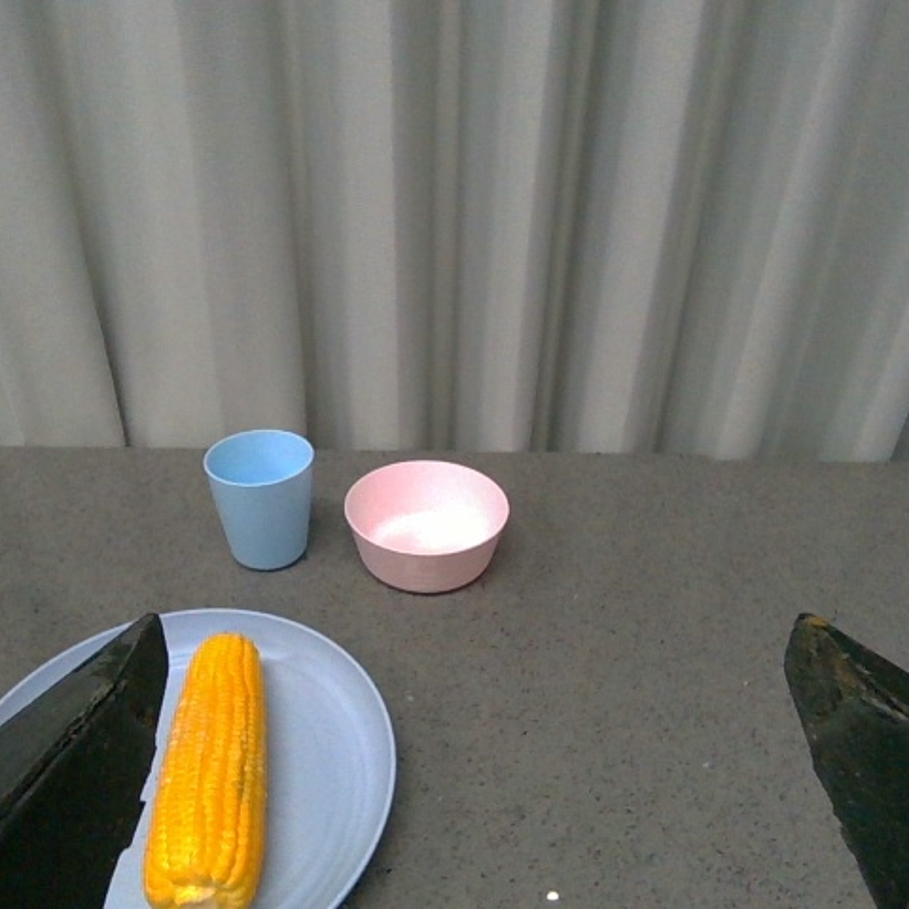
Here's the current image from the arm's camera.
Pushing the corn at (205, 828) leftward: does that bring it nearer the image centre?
no
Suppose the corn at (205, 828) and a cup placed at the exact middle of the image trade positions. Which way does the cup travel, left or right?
left
